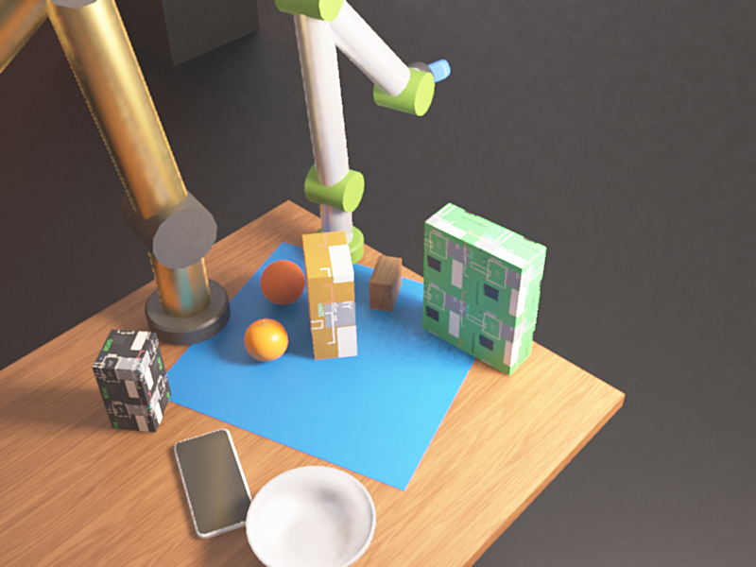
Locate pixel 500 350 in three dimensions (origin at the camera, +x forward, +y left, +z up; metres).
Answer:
(1.272, -0.178, -0.097)

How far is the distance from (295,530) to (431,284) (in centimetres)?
41.2

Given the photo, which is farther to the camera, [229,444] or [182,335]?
[182,335]

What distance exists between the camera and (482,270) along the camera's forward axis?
1.21m

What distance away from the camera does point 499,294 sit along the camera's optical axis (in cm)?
121.0

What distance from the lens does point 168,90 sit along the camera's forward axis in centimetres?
323.5

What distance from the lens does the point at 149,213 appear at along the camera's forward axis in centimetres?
120.8

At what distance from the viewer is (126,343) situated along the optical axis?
46.30 inches

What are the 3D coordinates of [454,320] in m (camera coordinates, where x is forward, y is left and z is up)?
(1.307, -0.114, -0.056)

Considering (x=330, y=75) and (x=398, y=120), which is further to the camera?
(x=398, y=120)

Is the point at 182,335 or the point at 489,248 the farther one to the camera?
the point at 182,335

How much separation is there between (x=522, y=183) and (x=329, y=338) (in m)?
1.59

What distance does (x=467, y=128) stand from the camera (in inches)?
118.13

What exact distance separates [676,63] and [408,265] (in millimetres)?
1576

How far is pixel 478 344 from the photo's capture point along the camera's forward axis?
51.12 inches

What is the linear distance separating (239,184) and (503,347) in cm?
167.4

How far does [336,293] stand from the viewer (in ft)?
4.06
